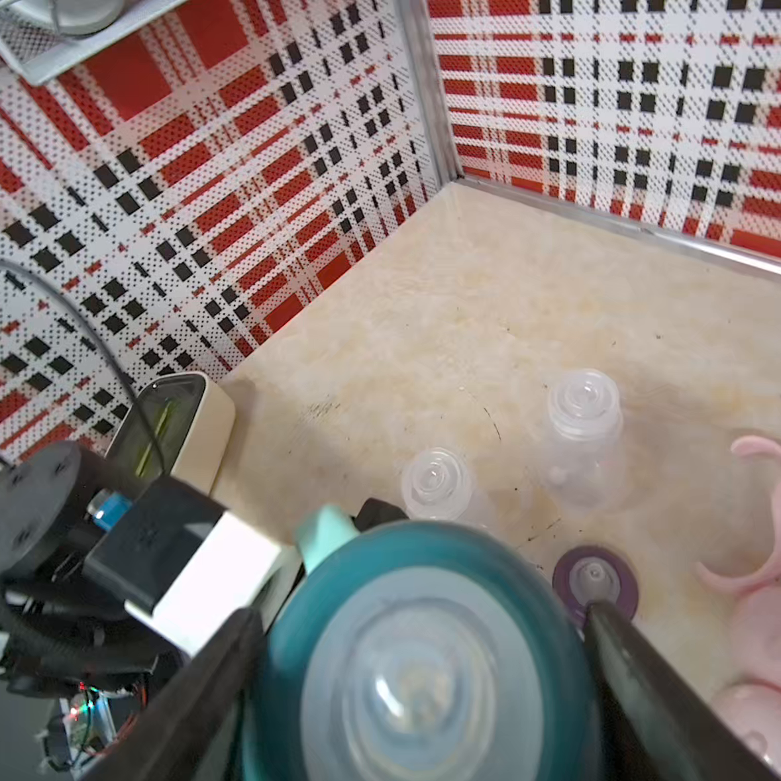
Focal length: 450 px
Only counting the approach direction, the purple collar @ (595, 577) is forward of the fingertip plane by 210 mm.
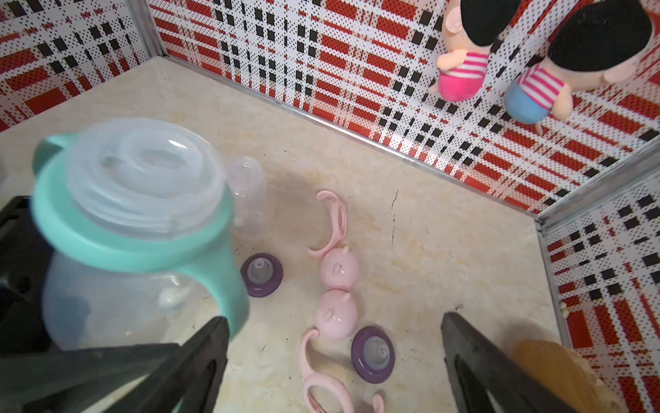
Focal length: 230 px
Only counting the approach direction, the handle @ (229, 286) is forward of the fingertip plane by 19 mm.
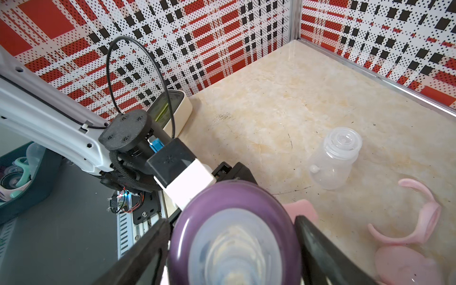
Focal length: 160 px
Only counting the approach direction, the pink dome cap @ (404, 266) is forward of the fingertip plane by 76 mm.
